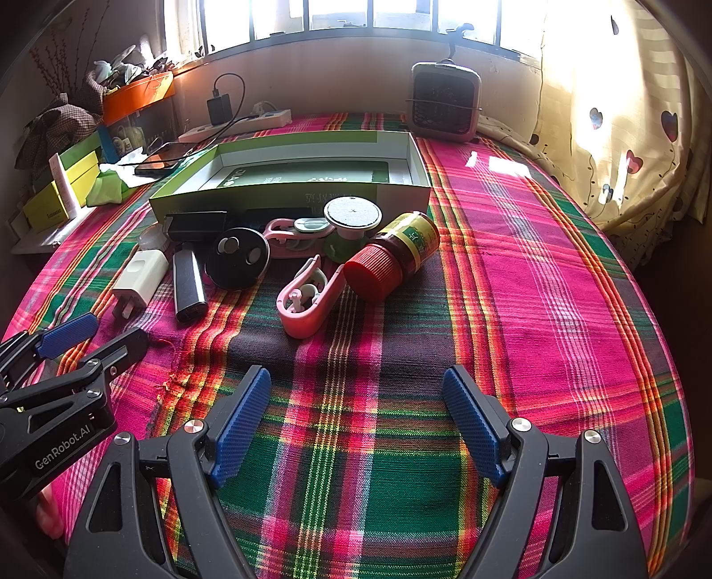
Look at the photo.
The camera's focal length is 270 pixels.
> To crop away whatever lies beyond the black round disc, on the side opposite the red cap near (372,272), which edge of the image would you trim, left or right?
Left
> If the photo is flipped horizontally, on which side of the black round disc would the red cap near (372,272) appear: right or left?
Left
